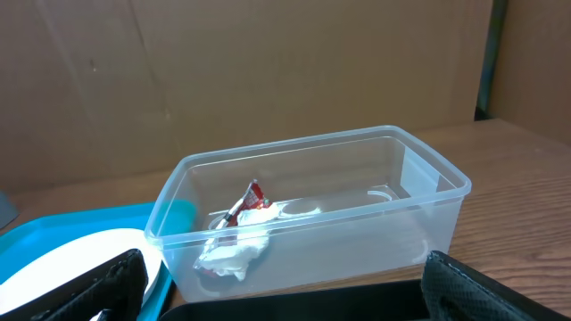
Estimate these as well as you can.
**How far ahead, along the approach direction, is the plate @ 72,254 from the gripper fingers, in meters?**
0.213 m

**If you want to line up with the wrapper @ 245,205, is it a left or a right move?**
left

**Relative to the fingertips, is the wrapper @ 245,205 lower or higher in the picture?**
higher

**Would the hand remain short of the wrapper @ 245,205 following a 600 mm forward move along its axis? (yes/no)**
no

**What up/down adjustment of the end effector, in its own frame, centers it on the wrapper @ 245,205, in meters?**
down: 0.140 m

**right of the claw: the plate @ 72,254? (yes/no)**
no

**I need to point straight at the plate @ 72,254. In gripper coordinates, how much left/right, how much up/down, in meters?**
left: 0.274 m, down: 0.196 m

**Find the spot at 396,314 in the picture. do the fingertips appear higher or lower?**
higher

